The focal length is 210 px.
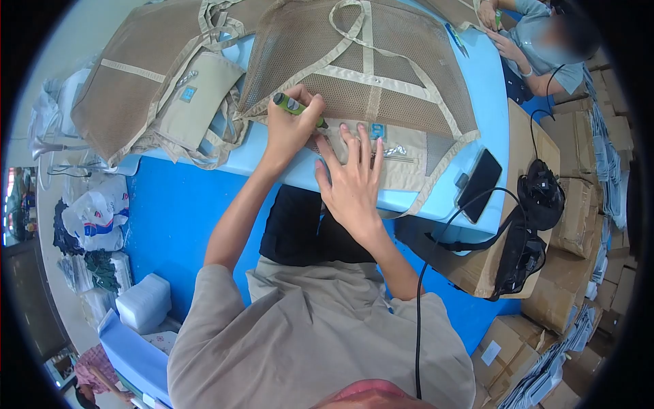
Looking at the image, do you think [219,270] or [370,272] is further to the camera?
[370,272]

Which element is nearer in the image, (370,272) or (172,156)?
(172,156)

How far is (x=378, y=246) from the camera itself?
344mm

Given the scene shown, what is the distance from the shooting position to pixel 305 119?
0.281m

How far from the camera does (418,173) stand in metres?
0.362

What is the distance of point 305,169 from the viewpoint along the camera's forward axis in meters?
0.365

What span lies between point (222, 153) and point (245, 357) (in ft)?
1.121

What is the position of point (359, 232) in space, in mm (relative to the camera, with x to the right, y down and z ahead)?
(59, 40, 336)

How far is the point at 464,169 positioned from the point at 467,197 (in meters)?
0.059

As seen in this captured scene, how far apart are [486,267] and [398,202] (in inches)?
13.90

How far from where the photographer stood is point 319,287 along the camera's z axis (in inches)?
18.87

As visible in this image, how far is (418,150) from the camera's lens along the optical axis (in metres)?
0.357

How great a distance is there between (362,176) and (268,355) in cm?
30.5

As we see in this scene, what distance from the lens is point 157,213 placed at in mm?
1094

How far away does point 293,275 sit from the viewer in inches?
19.41

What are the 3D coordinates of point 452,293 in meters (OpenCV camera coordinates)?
(0.931, 0.622, 1.217)

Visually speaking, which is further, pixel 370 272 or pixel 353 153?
pixel 370 272

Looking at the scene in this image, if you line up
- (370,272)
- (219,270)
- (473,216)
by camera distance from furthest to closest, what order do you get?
1. (370,272)
2. (473,216)
3. (219,270)

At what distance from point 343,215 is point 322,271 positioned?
233mm

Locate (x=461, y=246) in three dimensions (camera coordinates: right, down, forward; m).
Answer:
(0.381, 0.108, 0.480)

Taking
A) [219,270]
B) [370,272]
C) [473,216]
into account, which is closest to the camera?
[219,270]

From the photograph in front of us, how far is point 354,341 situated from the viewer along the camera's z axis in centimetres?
32.8

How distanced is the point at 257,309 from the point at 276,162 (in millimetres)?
259
